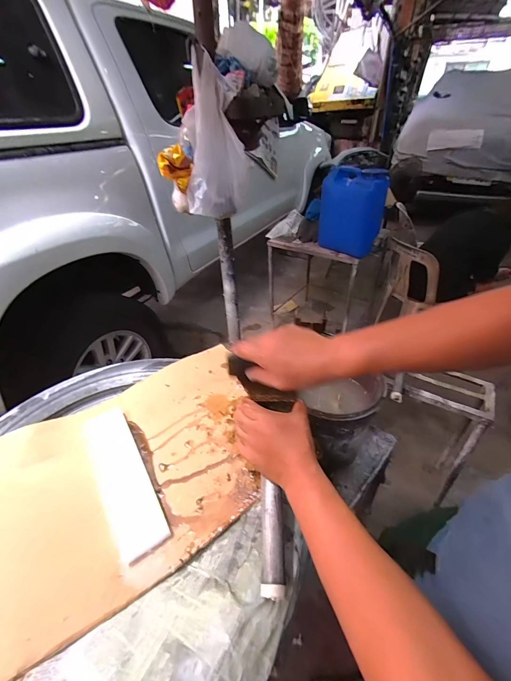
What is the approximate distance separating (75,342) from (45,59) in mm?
1040

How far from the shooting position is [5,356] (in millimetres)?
1105

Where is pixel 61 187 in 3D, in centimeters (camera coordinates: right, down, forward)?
(-78.9, -62.0, 120.5)

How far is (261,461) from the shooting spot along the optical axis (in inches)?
16.87

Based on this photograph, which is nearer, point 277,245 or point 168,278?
point 168,278

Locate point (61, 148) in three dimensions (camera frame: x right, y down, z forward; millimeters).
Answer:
(-725, -720, 1110)

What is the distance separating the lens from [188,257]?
5.903 feet

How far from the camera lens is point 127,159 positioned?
4.352 ft

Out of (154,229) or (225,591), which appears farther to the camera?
(154,229)

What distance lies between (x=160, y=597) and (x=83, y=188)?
4.701 ft

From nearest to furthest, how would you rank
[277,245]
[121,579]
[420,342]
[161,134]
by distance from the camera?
[420,342], [121,579], [161,134], [277,245]

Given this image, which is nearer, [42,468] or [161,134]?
[42,468]

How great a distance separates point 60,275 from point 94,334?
0.945ft

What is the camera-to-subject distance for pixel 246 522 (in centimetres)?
45.5

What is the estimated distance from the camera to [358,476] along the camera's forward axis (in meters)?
0.725

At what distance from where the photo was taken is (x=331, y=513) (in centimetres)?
34.0

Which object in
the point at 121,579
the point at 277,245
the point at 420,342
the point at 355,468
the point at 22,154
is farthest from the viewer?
the point at 277,245

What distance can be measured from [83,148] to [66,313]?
0.665m

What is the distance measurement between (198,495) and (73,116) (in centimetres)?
143.8

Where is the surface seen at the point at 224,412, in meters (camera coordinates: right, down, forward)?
(-0.064, 0.150, 0.615)

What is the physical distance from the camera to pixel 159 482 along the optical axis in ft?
1.740

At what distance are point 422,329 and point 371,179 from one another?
4.423 ft

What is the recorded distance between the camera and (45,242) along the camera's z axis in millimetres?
1143
